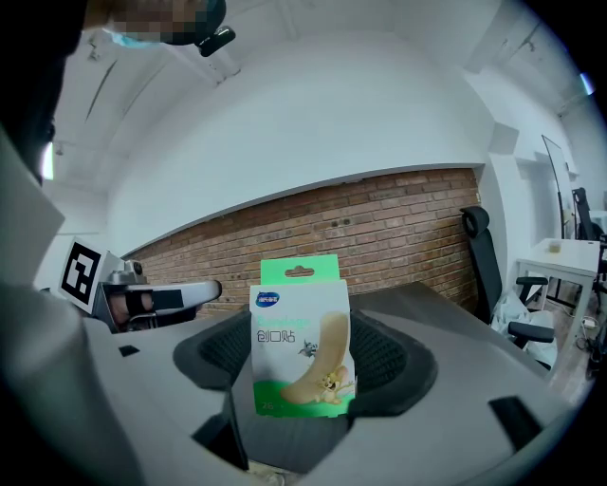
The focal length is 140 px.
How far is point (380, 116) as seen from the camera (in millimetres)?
789

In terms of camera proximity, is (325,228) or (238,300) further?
(238,300)

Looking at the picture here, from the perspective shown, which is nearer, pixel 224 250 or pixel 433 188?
pixel 433 188

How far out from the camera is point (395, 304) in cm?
75.9

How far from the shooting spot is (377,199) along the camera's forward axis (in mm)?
980

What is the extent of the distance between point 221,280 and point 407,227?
5.743ft

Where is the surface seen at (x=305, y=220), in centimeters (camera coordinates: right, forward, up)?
(1.4, 111.0, 15.6)

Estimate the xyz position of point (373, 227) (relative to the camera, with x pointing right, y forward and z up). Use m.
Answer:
(0.512, 1.001, 0.099)

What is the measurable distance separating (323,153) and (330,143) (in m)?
0.088

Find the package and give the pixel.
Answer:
[302, 337]

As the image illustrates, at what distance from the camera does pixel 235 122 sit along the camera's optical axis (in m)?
1.020

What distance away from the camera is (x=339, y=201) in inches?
41.13

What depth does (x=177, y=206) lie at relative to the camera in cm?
123.1

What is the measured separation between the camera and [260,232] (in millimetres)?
1198

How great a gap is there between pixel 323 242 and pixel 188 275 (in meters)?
1.668

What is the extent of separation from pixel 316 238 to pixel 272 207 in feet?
1.459

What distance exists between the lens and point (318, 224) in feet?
3.578
